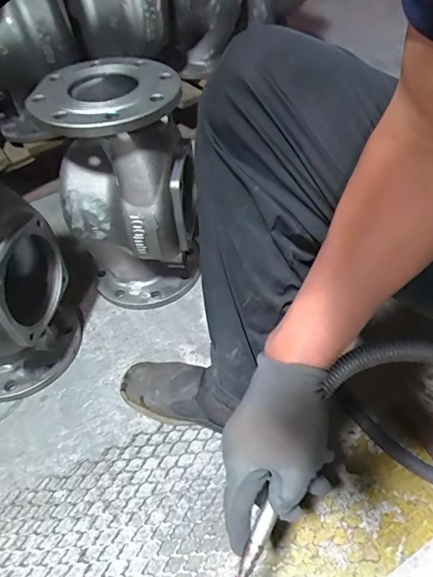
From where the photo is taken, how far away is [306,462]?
13.00 inches

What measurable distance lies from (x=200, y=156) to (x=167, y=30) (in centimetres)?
70.4

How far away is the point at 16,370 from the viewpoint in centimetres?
70.8

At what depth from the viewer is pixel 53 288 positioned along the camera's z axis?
67.6 cm

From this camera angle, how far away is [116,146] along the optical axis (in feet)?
1.946

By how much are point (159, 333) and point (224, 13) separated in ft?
2.673

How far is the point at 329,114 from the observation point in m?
0.391

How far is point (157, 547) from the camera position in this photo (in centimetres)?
54.1

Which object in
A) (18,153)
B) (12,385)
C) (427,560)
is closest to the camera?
(427,560)

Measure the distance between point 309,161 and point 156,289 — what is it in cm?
47.8

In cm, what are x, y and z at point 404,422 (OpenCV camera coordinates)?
(28.4, 20.2, 65.6)

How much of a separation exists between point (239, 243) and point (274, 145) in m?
0.108

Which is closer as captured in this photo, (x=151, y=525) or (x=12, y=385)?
(x=151, y=525)

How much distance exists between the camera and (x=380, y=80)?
38.9 cm

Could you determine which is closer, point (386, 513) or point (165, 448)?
point (386, 513)

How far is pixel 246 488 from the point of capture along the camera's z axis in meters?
0.351

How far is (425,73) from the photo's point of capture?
0.270 m

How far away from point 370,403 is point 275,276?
1.063 feet

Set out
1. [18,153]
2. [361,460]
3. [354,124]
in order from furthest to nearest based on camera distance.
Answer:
[18,153]
[361,460]
[354,124]

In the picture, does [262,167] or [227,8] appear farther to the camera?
[227,8]

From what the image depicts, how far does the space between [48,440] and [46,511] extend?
10.7cm

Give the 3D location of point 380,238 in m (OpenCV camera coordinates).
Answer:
(0.124, -0.037, 0.327)

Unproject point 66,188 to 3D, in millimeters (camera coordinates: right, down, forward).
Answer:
(-226, -151, 655)
